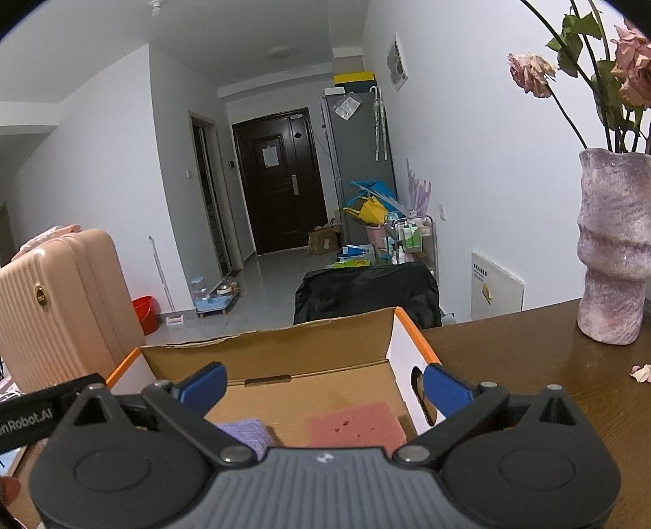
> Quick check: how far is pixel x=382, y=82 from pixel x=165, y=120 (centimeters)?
My estimate is 195.9 centimeters.
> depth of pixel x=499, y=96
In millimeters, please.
Somewhere near 685 millimeters.
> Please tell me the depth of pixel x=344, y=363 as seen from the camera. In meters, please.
It's 0.342 meters away.
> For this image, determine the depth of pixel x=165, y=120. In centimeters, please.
Approximately 214.9 centimeters.
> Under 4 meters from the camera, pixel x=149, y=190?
yes
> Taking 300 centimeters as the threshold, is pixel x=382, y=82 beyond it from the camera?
no
